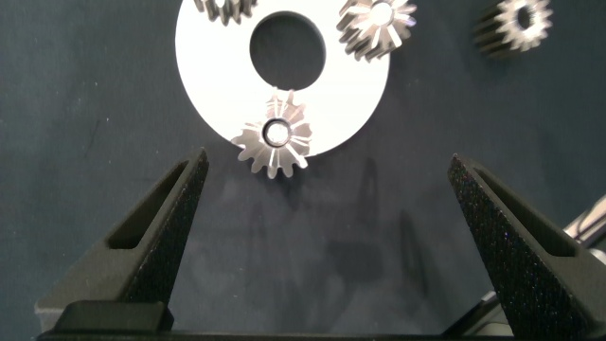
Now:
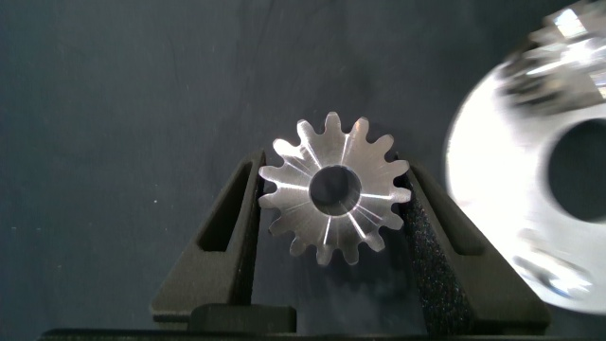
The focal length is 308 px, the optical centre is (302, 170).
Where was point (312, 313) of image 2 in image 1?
[103, 226]
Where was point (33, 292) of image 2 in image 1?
out of view
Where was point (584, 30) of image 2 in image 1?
out of view
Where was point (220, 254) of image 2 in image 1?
on the gripper
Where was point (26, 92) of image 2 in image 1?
out of view
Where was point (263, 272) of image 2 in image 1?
[42, 205]
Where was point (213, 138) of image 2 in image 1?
out of view
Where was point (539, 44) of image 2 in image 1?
out of view
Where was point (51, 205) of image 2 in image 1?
out of view
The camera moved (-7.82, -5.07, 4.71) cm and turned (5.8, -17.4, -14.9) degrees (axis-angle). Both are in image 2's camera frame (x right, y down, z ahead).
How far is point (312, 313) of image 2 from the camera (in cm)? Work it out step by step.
Same point in image 1: (103, 226)
Lens distortion: small
Corrected for the turn = (103, 226) rotated by (-5.8, 17.4, 14.9) degrees = (204, 213)
Parallax in x = 204 - 312 = -108 px
Pixels from centre = 204 - 302 = -98 px
Depth = (focal length × move right - pixels from centre × move ahead) / parallax = (308 × (-7.82) - (-98) × 4.71) / (-108) = (-2408.56 - (-461.58)) / (-108) = -1946.98 / (-108) = 18.0 cm
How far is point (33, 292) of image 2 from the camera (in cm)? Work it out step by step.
Same point in image 1: out of view, so can't triangulate
Depth ≈ 19.4 cm
